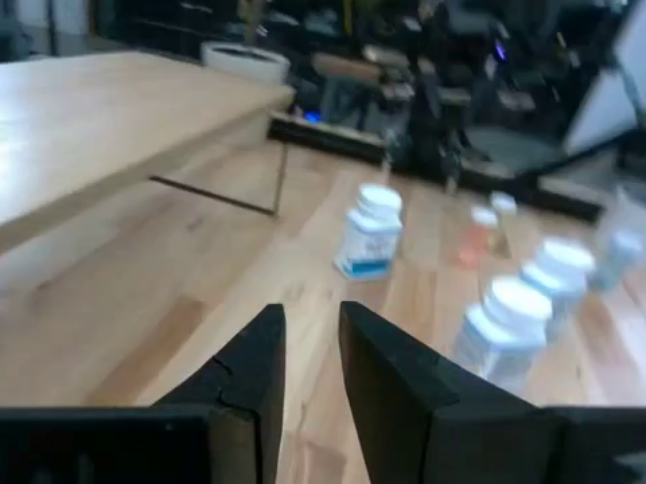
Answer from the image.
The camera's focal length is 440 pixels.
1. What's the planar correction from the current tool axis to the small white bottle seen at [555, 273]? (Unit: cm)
22.6 centimeters to the right / 8.8 centimeters down.
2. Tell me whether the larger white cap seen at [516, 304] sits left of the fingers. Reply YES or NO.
NO.
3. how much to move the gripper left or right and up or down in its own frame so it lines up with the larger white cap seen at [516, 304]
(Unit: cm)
14.9 centimeters to the right / 7.6 centimeters down.
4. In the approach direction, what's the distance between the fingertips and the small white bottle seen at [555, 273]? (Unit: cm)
23.5 centimeters.
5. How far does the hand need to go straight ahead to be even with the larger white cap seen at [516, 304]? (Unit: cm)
15.6 centimeters.
